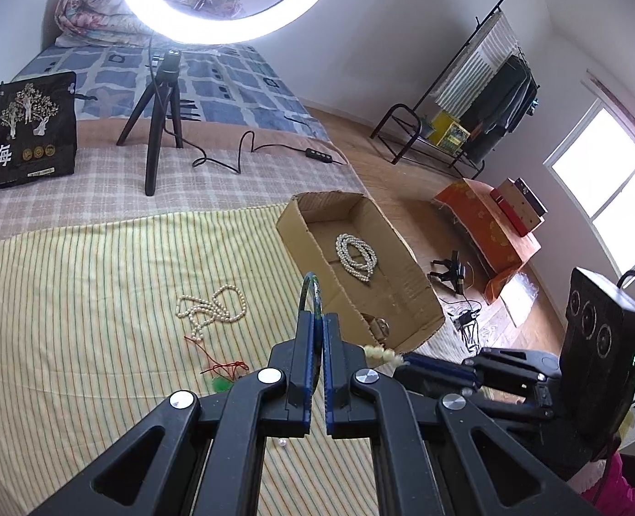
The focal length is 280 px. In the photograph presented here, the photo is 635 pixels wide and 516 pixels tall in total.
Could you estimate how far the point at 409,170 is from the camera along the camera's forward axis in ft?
6.449

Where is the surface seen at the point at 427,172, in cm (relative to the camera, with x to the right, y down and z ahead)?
(92.8, -72.0, 217.8)

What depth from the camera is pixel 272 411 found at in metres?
0.070

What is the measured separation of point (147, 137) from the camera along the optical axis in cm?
39.6

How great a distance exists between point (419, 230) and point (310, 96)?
117.7 cm

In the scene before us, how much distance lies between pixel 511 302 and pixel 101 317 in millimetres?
2109

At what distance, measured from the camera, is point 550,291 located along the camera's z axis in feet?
7.917

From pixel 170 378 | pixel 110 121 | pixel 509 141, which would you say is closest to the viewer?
pixel 170 378

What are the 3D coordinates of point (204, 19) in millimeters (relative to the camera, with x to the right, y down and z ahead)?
(-135, -281, 223)

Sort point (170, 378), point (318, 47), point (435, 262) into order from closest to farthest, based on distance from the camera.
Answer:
1. point (170, 378)
2. point (435, 262)
3. point (318, 47)

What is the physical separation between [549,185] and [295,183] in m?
3.243

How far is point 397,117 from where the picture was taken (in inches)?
78.18

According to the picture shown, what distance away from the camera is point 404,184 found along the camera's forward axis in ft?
5.640

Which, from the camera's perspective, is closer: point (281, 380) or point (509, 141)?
point (281, 380)

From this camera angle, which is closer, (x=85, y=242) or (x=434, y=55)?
(x=85, y=242)

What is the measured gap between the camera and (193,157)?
0.427 meters

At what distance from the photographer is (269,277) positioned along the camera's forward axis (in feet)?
1.185

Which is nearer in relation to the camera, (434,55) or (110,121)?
(110,121)

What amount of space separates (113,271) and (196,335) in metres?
0.121

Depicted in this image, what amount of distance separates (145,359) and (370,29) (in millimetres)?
2024

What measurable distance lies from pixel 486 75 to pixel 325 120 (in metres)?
1.352

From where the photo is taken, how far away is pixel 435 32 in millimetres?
1480

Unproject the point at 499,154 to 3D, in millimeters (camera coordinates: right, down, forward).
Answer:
(2119, -1178, 2609)
